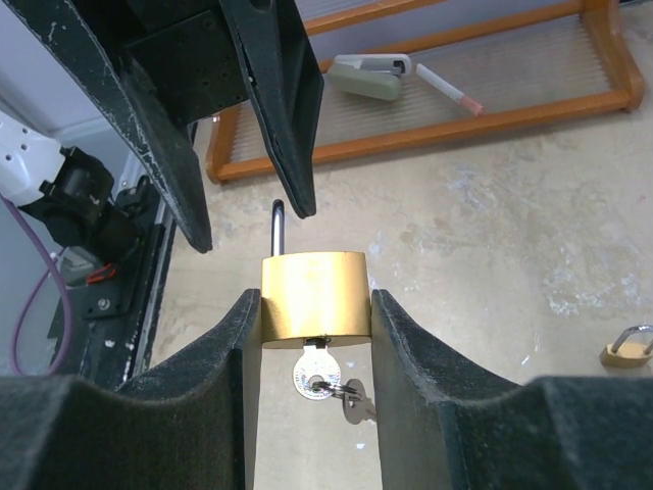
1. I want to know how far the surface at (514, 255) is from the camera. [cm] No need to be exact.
I'd say 42 centimetres.
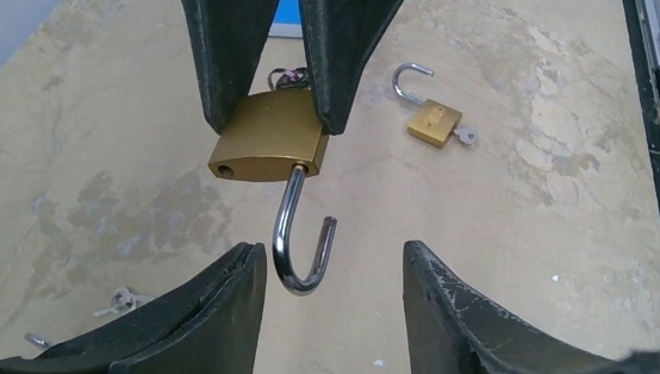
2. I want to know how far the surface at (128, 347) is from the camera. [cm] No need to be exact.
I'd say 8 centimetres.
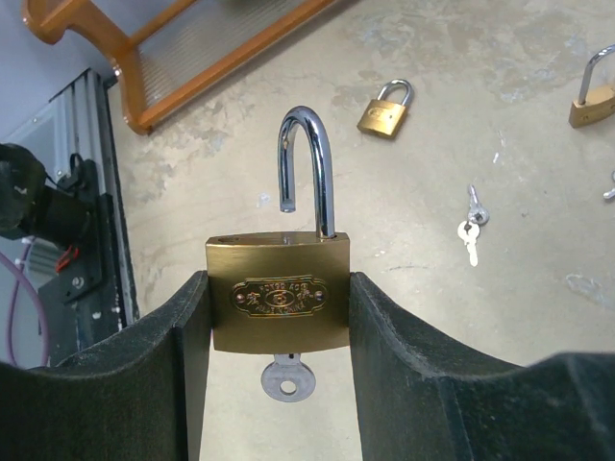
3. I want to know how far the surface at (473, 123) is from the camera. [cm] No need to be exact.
I'd say 36 centimetres.
